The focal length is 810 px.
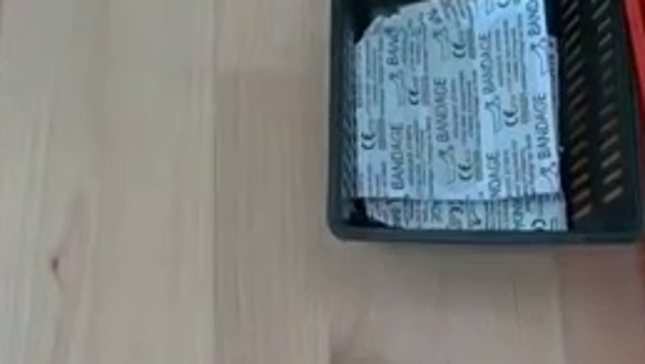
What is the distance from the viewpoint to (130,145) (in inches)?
13.63

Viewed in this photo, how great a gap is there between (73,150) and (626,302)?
23.8 cm

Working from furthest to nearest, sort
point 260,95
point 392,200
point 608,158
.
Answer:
point 260,95 → point 392,200 → point 608,158

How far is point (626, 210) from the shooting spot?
0.284 meters

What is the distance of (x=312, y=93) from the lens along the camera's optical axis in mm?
353

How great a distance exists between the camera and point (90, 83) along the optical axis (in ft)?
1.168

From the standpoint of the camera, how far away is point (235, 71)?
0.357m

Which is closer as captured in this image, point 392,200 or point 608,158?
point 608,158

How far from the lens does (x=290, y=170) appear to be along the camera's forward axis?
1.120 ft

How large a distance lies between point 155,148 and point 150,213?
0.093 feet

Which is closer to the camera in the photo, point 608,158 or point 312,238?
point 608,158

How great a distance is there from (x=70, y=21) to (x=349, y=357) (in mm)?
191

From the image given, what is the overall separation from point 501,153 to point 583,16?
0.064 m

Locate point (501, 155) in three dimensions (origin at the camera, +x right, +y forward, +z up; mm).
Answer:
(73, 329, 10)

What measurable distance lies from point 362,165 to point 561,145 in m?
0.083

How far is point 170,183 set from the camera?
0.341 meters

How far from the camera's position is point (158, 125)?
349 millimetres

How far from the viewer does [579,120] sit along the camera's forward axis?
32.6cm

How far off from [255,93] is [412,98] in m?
0.068

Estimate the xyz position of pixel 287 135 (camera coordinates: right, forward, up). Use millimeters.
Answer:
(-14, 347, 19)

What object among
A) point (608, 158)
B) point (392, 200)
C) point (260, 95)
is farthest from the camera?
point (260, 95)

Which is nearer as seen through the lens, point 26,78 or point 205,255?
point 205,255

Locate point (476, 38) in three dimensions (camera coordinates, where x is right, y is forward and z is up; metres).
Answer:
(0.066, 0.348, 0.060)
